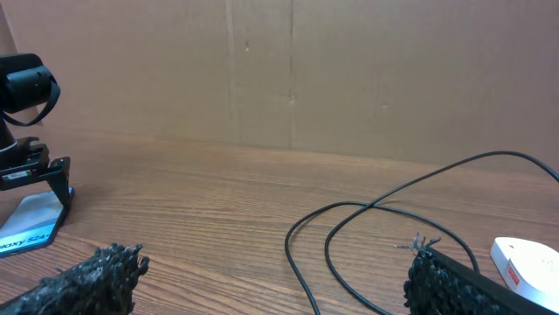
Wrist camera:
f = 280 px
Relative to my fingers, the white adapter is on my right.
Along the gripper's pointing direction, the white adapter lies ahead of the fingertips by 158mm.
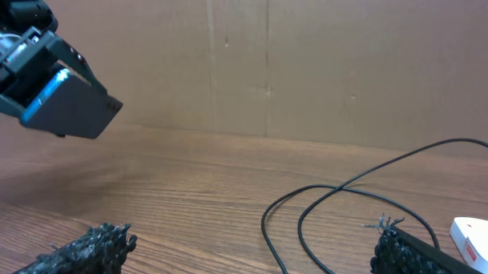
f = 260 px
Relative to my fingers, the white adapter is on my right.
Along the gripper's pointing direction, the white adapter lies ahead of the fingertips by 158mm.
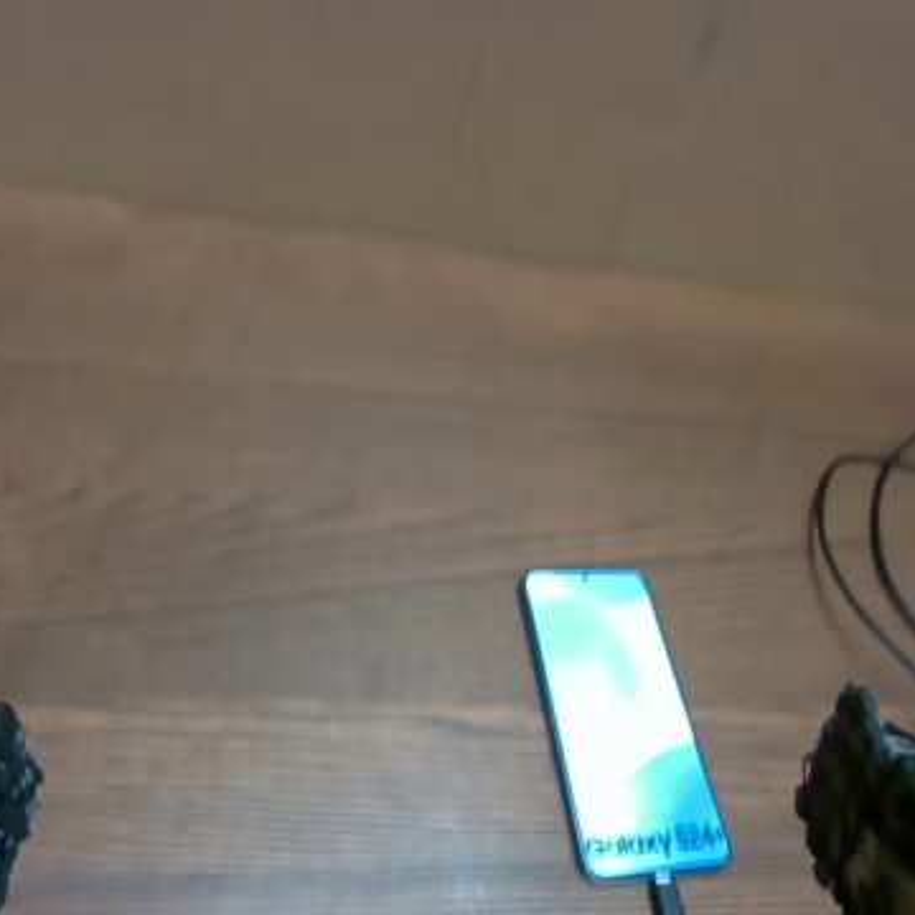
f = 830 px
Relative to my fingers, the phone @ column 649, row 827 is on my right.
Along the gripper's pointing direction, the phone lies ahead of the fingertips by 198mm.
